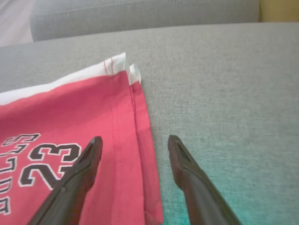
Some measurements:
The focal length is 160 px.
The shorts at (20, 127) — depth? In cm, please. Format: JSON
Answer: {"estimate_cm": 13.4}
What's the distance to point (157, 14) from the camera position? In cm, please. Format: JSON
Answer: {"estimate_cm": 35.9}
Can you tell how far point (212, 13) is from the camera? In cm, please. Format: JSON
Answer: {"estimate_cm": 35.9}
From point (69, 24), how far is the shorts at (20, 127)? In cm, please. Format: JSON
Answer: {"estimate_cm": 33.1}
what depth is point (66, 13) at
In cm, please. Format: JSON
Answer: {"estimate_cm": 36.3}
